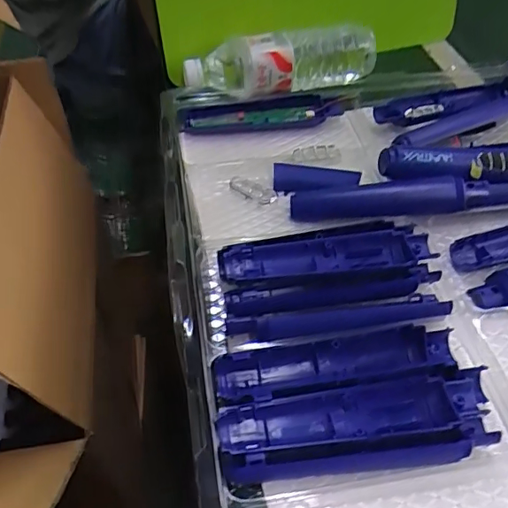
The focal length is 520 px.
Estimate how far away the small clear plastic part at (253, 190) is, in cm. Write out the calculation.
Edge pixels: (232, 177), (274, 201)
Real span ≈ 4.6 cm
Span in pixels = sqrt((274 - 232)^2 + (201 - 177)^2) = 48 px
Distance from the camera = focal length * real span / span in pixels = 520 * 4.6 / 48 = 49.8 cm
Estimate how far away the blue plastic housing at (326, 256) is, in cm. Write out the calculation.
Edge pixels: (218, 268), (428, 247)
Real span ≈ 16.9 cm
Span in pixels = sqrt((428 - 218)^2 + (268 - 247)^2) = 211 px
Distance from the camera = focal length * real span / span in pixels = 520 * 16.9 / 211 = 41.6 cm
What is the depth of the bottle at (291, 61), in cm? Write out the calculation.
Edge pixels: (182, 73), (375, 48)
Real span ≈ 22.8 cm
Span in pixels = sqrt((375 - 182)^2 + (73 - 48)^2) = 195 px
Distance from the camera = focal length * real span / span in pixels = 520 * 22.8 / 195 = 60.8 cm
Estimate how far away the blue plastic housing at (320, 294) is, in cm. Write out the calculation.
Edge pixels: (225, 305), (440, 277)
Real span ≈ 16.8 cm
Span in pixels = sqrt((440 - 225)^2 + (305 - 277)^2) = 217 px
Distance from the camera = focal length * real span / span in pixels = 520 * 16.8 / 217 = 40.3 cm
